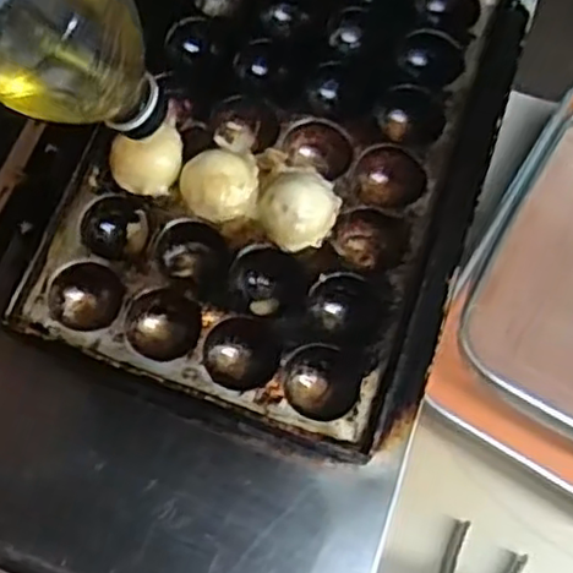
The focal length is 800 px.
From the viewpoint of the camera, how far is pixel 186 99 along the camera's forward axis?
0.493m

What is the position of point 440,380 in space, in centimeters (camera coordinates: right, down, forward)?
(12.3, 7.8, 67.3)

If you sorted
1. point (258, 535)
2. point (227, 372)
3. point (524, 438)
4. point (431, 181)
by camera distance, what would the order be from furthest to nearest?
point (524, 438)
point (431, 181)
point (227, 372)
point (258, 535)

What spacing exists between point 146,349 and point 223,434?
0.209 feet

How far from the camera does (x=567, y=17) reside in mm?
2426

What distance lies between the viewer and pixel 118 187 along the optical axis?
44.6 cm

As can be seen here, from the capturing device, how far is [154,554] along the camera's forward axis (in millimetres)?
380

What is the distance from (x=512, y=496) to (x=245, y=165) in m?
0.335

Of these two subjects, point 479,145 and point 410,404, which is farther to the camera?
point 479,145

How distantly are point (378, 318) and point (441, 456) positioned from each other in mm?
216

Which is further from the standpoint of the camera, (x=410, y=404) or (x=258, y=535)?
(x=410, y=404)

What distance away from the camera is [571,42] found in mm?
2384

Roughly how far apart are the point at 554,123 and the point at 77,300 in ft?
1.453

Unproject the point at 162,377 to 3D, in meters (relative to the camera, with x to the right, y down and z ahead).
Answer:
(-0.064, 0.047, 0.403)

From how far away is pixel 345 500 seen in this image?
407mm

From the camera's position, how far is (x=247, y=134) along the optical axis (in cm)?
49.1

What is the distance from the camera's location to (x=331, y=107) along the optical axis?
50.8 centimetres

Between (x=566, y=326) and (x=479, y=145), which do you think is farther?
(x=566, y=326)

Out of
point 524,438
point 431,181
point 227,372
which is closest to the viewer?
point 227,372

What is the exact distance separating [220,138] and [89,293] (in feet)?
0.405

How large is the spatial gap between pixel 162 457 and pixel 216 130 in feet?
0.653

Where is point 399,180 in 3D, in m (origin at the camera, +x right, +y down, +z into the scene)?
(0.065, -0.062, 0.502)

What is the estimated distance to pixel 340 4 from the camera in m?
0.536
